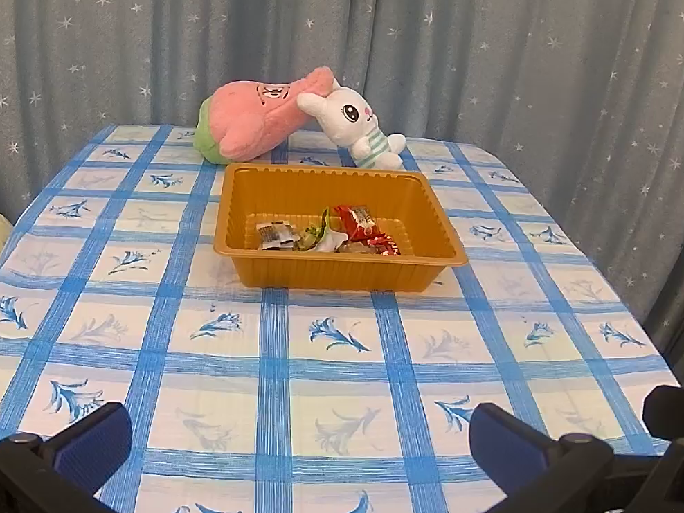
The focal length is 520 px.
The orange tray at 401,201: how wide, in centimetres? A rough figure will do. 27 cm
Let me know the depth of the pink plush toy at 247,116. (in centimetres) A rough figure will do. 76 cm
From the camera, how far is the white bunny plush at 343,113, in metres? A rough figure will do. 0.75 m
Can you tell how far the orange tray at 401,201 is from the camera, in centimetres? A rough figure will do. 69 cm
